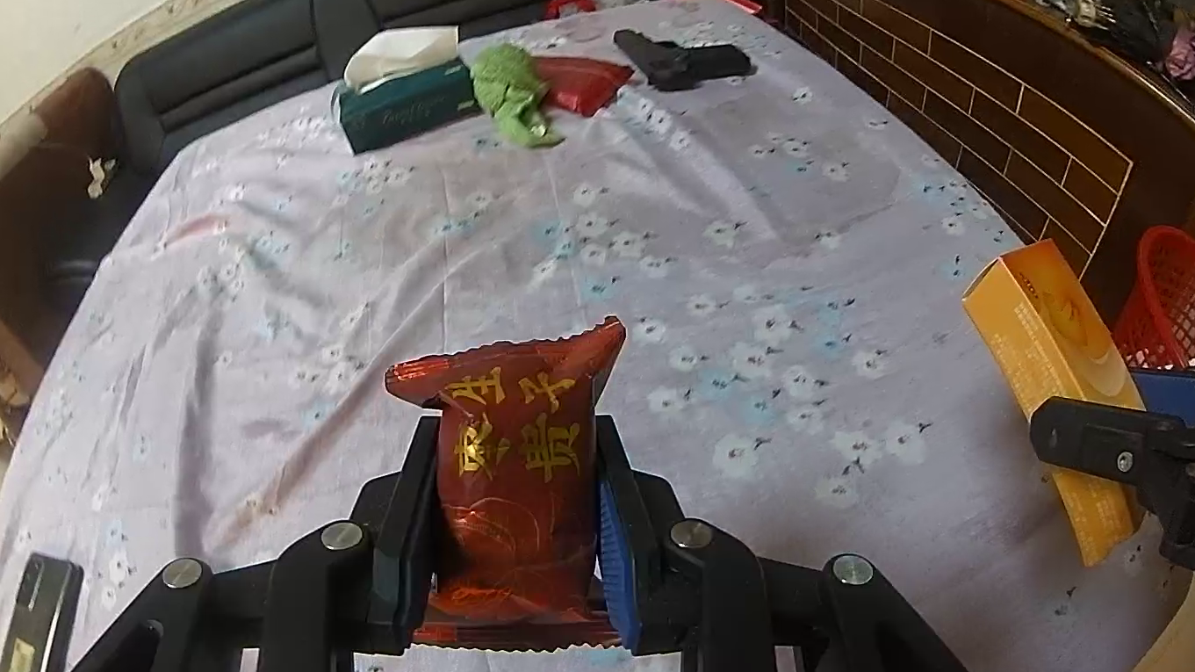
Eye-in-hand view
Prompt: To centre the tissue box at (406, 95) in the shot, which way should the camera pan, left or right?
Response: Left

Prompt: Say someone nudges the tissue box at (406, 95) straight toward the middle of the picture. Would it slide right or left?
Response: Right

